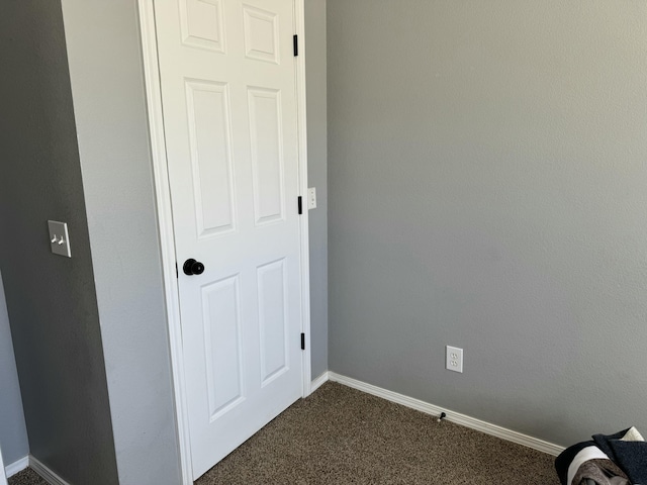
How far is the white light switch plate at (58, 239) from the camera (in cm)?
155.5
